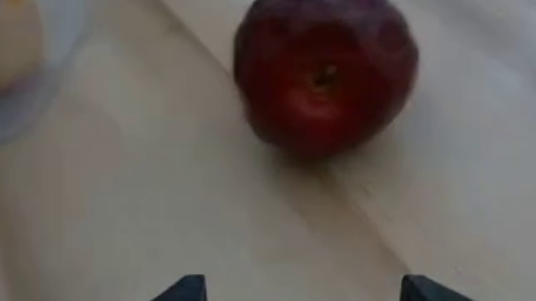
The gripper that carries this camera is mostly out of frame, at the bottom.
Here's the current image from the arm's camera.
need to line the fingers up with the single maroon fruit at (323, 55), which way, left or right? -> Right
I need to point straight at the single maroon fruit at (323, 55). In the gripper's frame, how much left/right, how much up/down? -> Right: 1.3 cm and up: 3.8 cm
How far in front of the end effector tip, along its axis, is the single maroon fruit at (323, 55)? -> 10.6 cm
